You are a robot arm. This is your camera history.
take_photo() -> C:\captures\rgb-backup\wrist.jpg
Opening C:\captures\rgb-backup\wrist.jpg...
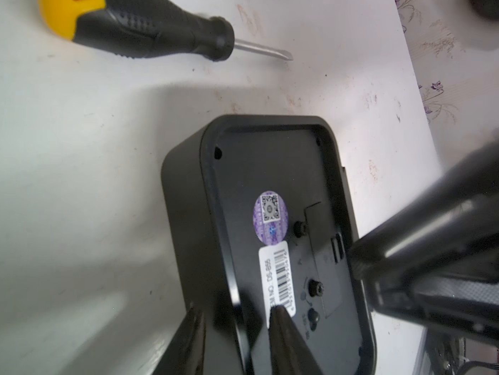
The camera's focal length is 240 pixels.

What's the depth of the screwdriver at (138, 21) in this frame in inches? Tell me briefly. Approximately 3.7 in.
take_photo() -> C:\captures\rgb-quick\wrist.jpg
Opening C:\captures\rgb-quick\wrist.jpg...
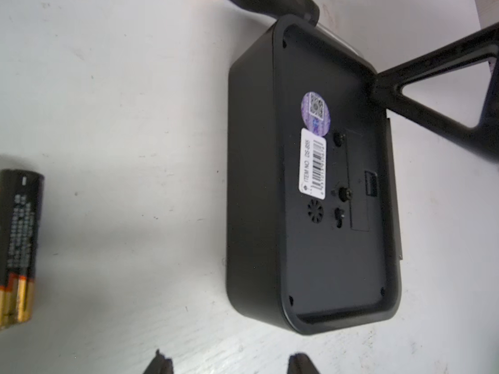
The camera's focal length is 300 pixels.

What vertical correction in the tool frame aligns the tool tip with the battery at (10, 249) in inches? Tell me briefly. A correction of 1.1 in up.
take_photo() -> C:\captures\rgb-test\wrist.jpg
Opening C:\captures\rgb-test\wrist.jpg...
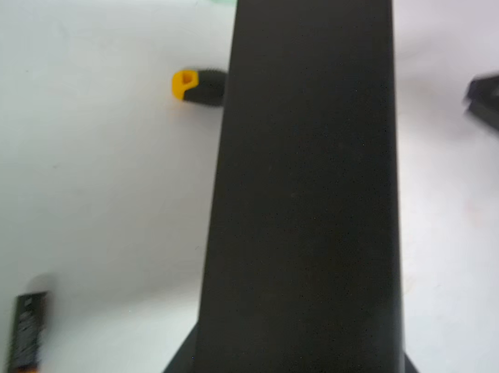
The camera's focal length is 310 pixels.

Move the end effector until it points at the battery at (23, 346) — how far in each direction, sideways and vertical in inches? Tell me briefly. 5.4 in left and 2.7 in down, roughly.
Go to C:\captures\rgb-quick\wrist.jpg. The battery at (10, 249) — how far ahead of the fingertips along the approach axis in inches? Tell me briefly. About 0.8 in, forward only.
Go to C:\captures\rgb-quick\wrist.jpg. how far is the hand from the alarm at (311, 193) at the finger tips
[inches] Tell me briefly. 3.4 in away.
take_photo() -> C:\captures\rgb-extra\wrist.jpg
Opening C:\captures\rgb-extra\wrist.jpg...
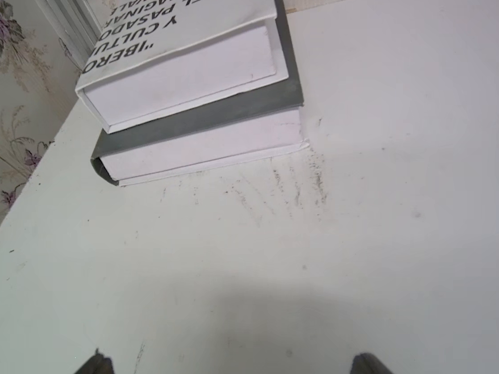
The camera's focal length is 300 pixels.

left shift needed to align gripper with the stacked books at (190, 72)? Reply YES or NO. YES
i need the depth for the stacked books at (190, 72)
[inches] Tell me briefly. Looks like 8.6 in.
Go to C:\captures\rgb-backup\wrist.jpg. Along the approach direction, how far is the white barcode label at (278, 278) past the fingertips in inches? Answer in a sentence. It's 0.6 in.
